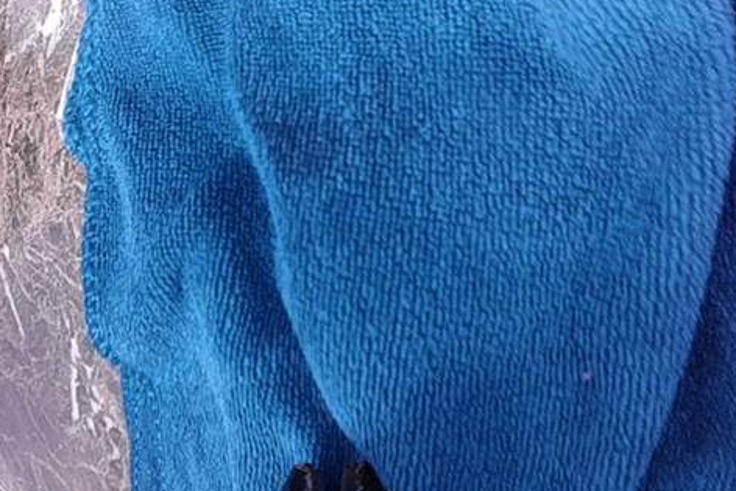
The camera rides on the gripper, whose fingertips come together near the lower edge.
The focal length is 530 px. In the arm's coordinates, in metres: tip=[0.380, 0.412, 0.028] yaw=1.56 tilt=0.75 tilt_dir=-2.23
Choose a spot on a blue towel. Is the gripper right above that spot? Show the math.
Blue towel: pixel (401, 127)
Going straight down, the gripper lands at: (332, 485)
Offset right in the picture ≈ 0.012 m
Offset up in the picture ≈ 0.066 m
Picture right, in the arm's axes = (cos(yaw), sin(yaw)) = (cos(1.56), sin(1.56)) = (0.011, 1.000)
Picture up, in the arm's axes = (-sin(yaw), cos(yaw)) = (-1.000, 0.011)
Move = offset right × picture right + offset up × picture up = 0.012 × (0.011, 1.000) + 0.066 × (-1.000, 0.011) = (-0.066, 0.013) m
Goal = tip + move = (0.380, 0.412) + (-0.066, 0.013) = (0.314, 0.425) m
Distance to move = √((-0.066)² + 0.013²) = 0.067 m
Lined up (within 0.02 m)? 0.067 ≥ 0.02, so no
